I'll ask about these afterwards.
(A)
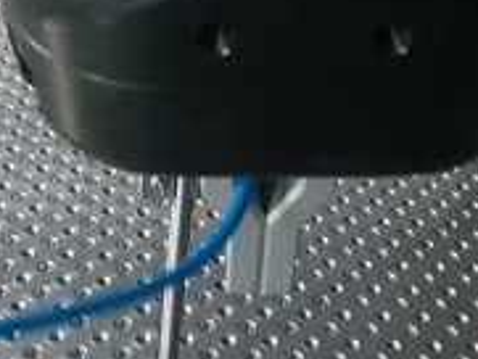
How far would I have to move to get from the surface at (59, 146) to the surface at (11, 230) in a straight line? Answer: Approx. 9.0 centimetres
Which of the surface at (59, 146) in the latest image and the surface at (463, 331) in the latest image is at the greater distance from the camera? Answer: The surface at (59, 146) in the latest image
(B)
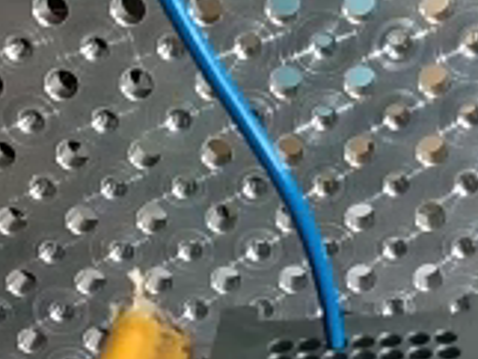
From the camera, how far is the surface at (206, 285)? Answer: Approx. 26.7 centimetres
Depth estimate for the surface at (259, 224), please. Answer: Approx. 25.8 centimetres
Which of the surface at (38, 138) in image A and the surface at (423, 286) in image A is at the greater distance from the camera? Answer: The surface at (38, 138) in image A
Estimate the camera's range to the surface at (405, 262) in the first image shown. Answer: Approx. 44.0 centimetres
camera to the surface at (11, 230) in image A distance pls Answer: Approx. 42.2 centimetres
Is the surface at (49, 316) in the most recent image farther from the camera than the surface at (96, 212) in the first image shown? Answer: Nope
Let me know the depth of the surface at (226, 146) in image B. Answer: Approx. 25.3 centimetres
